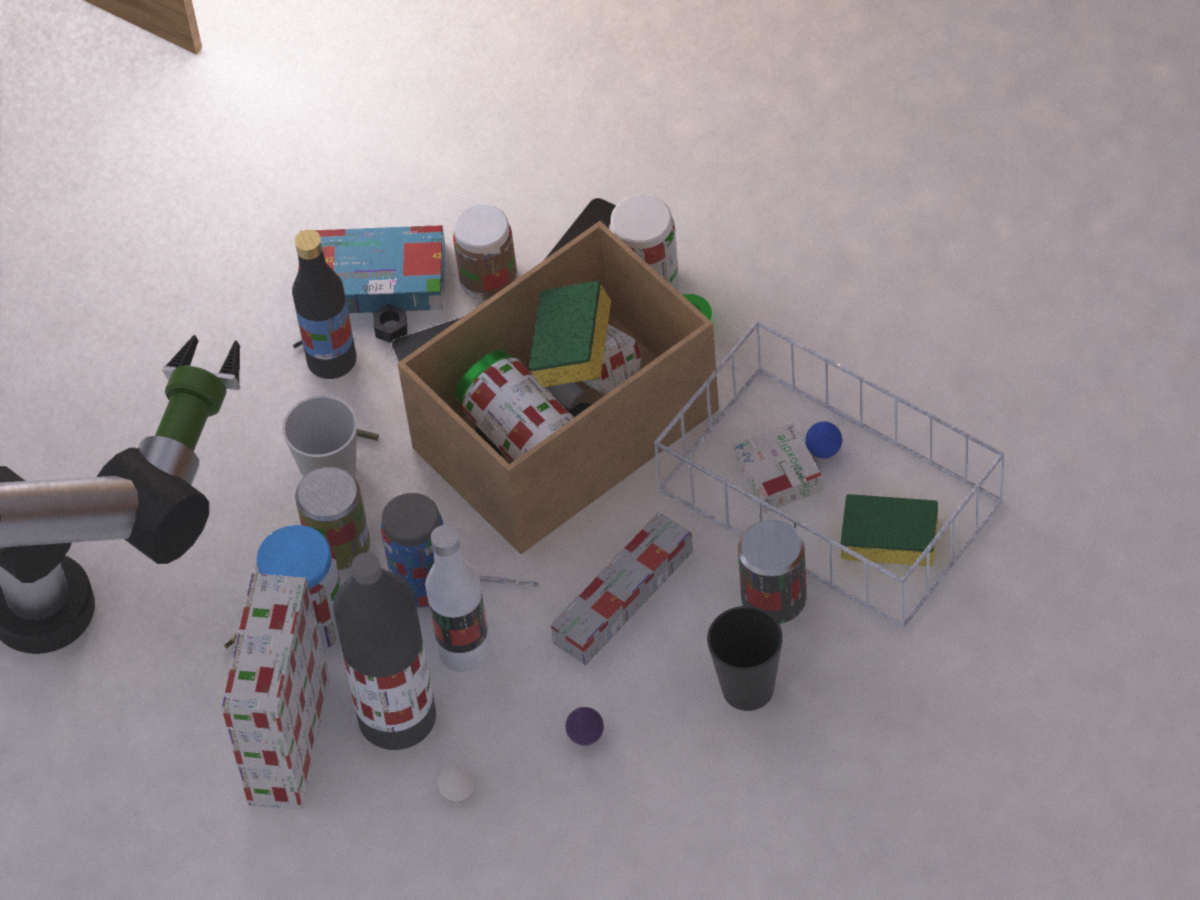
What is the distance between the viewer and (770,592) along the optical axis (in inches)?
175.28

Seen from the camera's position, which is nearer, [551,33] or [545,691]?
[545,691]

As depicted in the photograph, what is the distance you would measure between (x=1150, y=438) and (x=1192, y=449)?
1.96 inches

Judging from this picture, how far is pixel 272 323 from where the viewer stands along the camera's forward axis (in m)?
4.798

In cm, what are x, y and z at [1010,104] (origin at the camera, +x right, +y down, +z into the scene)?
(50.3, -42.3, 491.6)

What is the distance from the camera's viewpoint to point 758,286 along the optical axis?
478.3 centimetres

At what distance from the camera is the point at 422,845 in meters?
4.381

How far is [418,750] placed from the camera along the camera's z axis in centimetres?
444.9

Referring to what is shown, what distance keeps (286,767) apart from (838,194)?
3.417ft

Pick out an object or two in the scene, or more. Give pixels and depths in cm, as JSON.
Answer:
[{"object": "nut", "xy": [387, 316], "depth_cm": 478.1}, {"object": "sponge", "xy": [889, 528], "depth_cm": 453.3}]

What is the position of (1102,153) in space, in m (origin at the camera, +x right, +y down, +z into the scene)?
(0.609, -0.359, 4.864)

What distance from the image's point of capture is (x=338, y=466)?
459.4 centimetres

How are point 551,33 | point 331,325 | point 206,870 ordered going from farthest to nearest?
point 551,33, point 331,325, point 206,870

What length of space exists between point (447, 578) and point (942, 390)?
0.679m

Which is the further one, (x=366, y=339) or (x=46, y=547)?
(x=366, y=339)

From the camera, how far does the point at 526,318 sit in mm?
4655

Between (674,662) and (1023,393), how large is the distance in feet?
1.771

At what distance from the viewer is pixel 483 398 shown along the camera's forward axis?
4.558 meters
